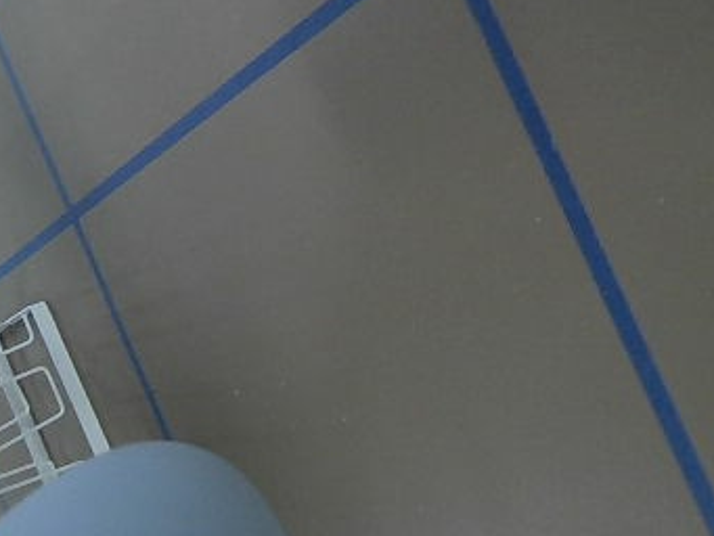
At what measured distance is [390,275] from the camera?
48.7 cm

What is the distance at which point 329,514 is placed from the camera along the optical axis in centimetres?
58.7

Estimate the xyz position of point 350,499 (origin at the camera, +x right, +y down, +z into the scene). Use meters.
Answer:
(-0.004, 0.135, 0.569)

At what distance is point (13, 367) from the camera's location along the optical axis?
863 millimetres

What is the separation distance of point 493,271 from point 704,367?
0.097 meters

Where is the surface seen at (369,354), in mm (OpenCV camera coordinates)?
(6, 46, 517)

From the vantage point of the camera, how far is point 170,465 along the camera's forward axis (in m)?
0.170

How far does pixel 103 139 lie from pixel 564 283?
35.0 centimetres

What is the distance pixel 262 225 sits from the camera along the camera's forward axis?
54.5cm

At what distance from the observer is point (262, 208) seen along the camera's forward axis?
540 millimetres

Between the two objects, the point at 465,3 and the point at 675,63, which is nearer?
the point at 675,63

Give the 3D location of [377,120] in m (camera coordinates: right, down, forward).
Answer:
(0.010, -0.070, 0.460)

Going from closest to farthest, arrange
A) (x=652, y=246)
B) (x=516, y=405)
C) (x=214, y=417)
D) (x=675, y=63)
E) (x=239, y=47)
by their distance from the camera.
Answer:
(x=675, y=63)
(x=652, y=246)
(x=516, y=405)
(x=239, y=47)
(x=214, y=417)

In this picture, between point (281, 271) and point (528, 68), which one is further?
point (281, 271)

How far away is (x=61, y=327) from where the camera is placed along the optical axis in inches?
30.31

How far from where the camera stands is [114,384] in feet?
2.408

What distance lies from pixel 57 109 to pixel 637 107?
0.436 metres

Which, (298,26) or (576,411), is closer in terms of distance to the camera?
(576,411)

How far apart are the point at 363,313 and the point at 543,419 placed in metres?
0.110

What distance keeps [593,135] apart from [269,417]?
29.8 cm

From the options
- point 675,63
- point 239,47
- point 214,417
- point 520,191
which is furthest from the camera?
point 214,417

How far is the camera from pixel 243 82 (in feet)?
1.702

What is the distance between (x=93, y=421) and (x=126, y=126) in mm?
278
